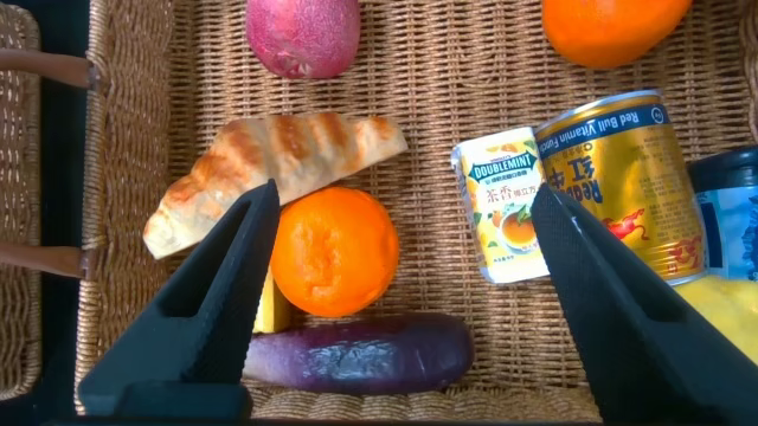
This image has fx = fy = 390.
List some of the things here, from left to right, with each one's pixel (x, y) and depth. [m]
wicker basket: [173, 72], 0.267 m
yellow object: [274, 314], 0.226 m
red apple: [291, 38], 0.212 m
bread roll: [303, 155], 0.194 m
orange fruit: [335, 252], 0.183 m
purple eggplant: [412, 353], 0.205 m
yellow object: [500, 176], 0.204 m
orange fruit: [590, 33], 0.199 m
gold Red Bull can: [620, 156], 0.179 m
black and blue container: [725, 185], 0.197 m
yellow object: [731, 307], 0.167 m

